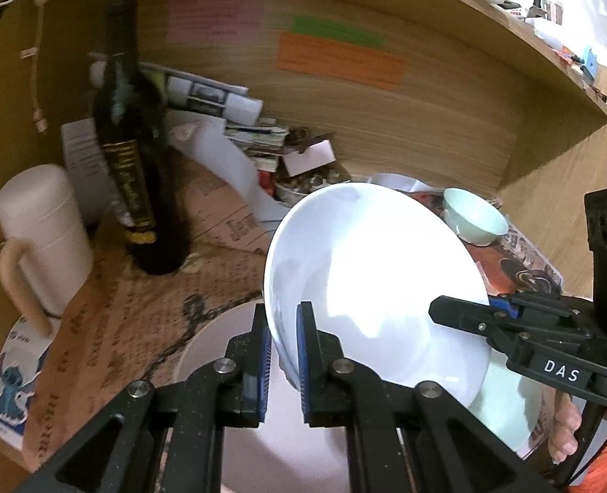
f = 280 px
### What's the camera depth reading for pixel (196, 105)? Answer in a sentence.
Its depth is about 27.7 cm.

### I need the actual distance from pixel (71, 123) to pixel (358, 4), not the on-screen one. Tell me briefly.
Somewhere around 41.6 cm.

### Which sits in front relative to the camera, pixel (71, 123) or pixel (96, 180)? Answer in a sentence.
That would be pixel (71, 123).

### how far away is pixel (82, 260) from the camera in this shot
Answer in a sentence.
I'd estimate 20.9 cm.

### I'm trying to tell which is farther from the camera, pixel (307, 309) or pixel (345, 232). Answer in a sentence.
It would be pixel (345, 232).

